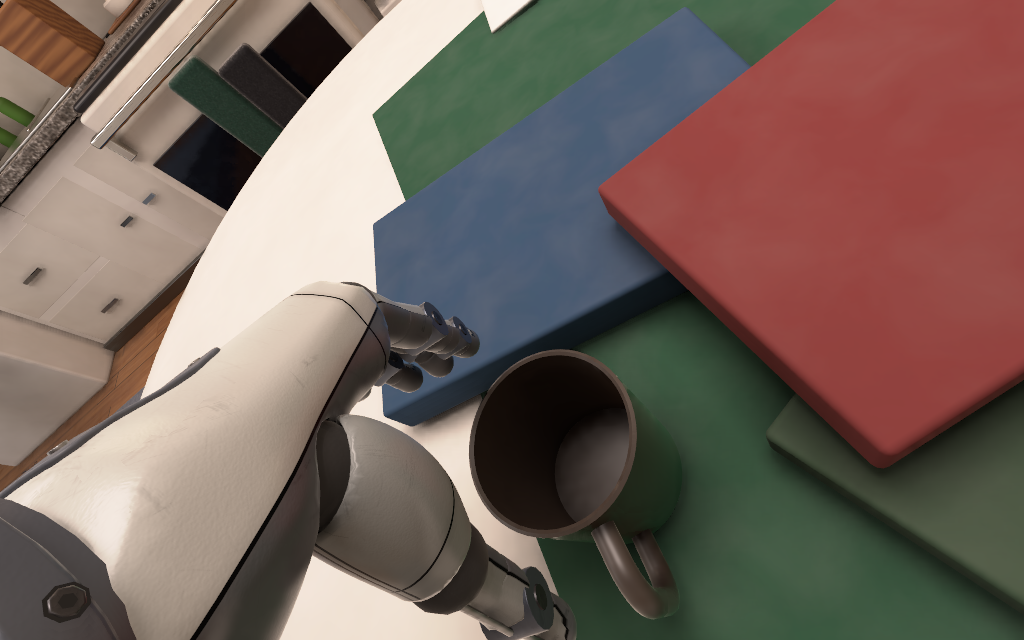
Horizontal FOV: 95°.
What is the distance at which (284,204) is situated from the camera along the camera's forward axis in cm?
71.3

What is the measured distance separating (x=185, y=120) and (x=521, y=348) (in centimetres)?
225.6

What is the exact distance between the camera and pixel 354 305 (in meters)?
0.12

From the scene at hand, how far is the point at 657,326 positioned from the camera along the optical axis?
306 mm

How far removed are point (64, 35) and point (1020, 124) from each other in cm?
305.4

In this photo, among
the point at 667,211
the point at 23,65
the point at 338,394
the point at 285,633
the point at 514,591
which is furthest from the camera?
the point at 23,65

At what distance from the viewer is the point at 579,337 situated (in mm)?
320

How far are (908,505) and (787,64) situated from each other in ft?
0.76

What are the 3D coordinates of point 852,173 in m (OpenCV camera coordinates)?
(0.159, -0.069, 0.218)

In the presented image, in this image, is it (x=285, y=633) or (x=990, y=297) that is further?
(x=285, y=633)

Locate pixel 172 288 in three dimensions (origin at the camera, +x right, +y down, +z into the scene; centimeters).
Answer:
(-206.3, -19.1, 283.7)

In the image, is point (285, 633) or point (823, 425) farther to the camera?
point (285, 633)

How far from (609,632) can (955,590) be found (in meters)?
0.15

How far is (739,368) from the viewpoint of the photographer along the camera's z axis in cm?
26.9

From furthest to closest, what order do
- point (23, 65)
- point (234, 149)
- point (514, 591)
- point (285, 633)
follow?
point (23, 65), point (234, 149), point (285, 633), point (514, 591)

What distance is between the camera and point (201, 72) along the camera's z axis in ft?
5.56

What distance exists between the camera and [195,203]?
256.5cm

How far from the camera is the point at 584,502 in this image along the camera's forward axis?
10.86 inches

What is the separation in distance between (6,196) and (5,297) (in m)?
0.61

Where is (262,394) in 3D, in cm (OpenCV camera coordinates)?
(-4.5, 1.4, 8.5)

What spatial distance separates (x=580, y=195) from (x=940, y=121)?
0.20 metres

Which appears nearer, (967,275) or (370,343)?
(370,343)

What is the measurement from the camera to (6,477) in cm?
309.5
